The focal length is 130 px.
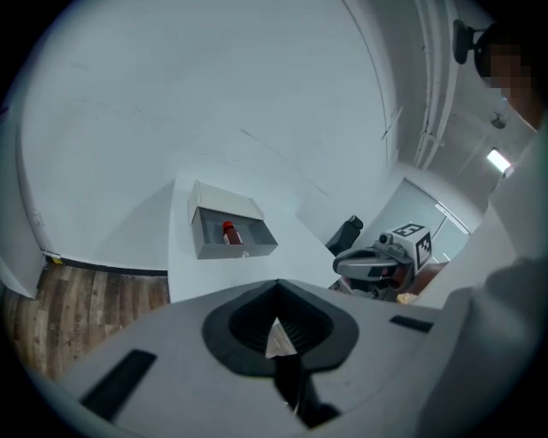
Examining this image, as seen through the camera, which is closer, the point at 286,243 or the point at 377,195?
the point at 286,243

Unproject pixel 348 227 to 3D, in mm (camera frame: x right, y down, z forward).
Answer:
(1206, 168, 1984)

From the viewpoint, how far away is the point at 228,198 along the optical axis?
1.303ft

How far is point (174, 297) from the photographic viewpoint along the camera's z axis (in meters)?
0.15

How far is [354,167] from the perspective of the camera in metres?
1.07

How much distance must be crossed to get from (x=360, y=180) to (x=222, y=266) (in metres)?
1.58

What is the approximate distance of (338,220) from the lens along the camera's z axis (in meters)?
1.68

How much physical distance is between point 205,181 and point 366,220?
2.57 metres

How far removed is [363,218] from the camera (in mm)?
2157

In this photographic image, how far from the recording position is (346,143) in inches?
32.09

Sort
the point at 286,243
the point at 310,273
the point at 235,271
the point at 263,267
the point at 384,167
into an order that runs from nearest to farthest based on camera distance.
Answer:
1. the point at 235,271
2. the point at 263,267
3. the point at 310,273
4. the point at 286,243
5. the point at 384,167

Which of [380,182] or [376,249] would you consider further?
[380,182]

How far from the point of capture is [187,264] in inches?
8.37

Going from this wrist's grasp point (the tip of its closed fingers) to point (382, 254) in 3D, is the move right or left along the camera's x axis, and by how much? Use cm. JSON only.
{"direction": "right", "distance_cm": 18.5}

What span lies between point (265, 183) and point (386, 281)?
0.66 metres

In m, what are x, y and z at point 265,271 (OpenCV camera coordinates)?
(-0.028, 0.144, 0.330)

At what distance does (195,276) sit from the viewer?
205 millimetres

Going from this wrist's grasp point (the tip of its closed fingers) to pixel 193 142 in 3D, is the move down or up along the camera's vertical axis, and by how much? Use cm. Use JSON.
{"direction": "up", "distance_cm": 33.8}

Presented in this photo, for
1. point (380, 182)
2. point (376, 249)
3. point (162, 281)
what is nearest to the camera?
point (376, 249)

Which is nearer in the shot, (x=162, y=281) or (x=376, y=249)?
(x=376, y=249)

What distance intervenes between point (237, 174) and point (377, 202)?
8.210 ft

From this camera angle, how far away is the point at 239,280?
0.26 meters

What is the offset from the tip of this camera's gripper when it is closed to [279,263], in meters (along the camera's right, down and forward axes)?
(0.005, 0.094, 0.288)

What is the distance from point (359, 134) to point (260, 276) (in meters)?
1.19

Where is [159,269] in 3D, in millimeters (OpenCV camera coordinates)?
(-755, 334, 641)

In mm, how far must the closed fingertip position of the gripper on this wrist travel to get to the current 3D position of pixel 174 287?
192

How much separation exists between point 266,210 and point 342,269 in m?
0.58
